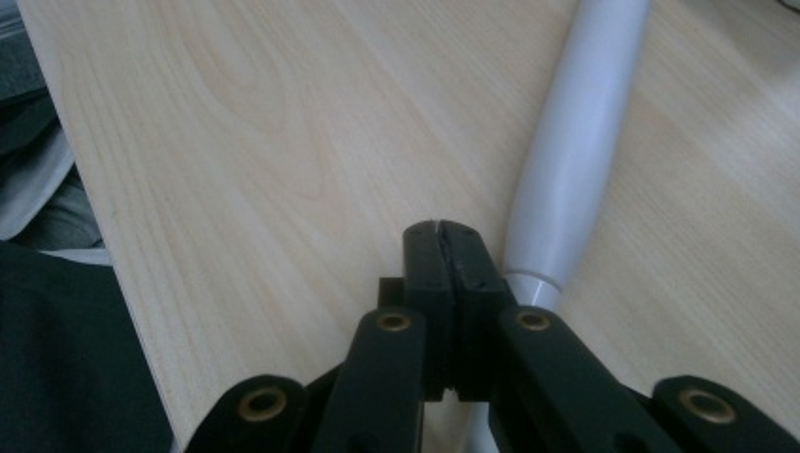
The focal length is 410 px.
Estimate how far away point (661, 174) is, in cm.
14.6
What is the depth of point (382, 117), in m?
0.149
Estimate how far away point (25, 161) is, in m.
0.214
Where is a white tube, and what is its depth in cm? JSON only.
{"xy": [570, 161], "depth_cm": 12.1}
